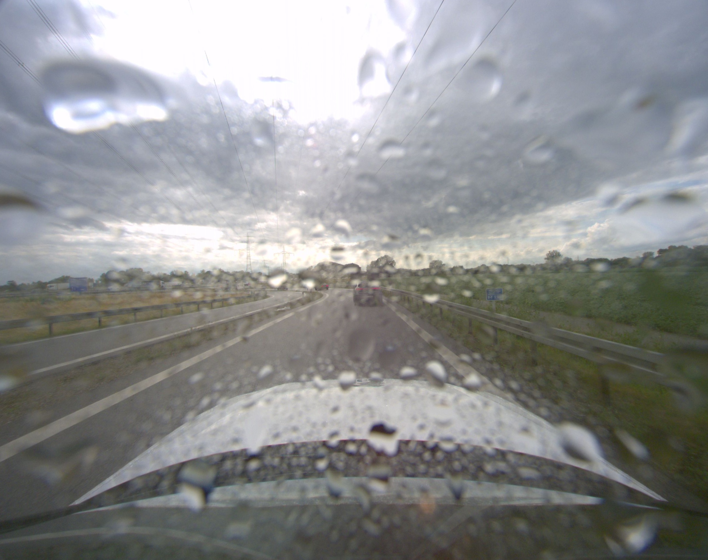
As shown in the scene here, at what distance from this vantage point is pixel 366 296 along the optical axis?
50.7 feet

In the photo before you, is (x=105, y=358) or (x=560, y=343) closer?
(x=560, y=343)

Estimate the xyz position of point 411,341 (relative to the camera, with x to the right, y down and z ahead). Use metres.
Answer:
(1.27, 1.51, 6.41)

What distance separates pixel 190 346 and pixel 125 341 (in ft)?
9.57

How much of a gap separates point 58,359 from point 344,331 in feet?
22.1

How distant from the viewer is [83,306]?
35.6 m

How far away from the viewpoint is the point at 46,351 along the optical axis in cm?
715

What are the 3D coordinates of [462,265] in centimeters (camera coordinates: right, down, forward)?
(302, -38, 771)

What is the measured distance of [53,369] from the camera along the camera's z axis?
17.4ft

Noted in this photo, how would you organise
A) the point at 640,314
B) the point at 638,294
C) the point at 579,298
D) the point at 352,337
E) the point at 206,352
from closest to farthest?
the point at 206,352 < the point at 352,337 < the point at 640,314 < the point at 579,298 < the point at 638,294

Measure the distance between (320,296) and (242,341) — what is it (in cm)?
2415

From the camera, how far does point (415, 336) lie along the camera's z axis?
7073 mm

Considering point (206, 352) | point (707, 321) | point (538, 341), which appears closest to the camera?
point (538, 341)

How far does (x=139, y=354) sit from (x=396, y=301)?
14.7m

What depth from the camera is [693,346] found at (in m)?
11.2

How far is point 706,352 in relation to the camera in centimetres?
942

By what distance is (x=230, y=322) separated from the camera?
1129cm

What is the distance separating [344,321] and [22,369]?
774 cm

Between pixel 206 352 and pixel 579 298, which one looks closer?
pixel 206 352

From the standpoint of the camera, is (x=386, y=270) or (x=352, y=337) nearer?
(x=352, y=337)

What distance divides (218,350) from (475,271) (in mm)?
6938

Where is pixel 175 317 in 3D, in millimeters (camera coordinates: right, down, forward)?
(-11244, 2327, 16206)

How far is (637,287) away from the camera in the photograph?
38.1 meters
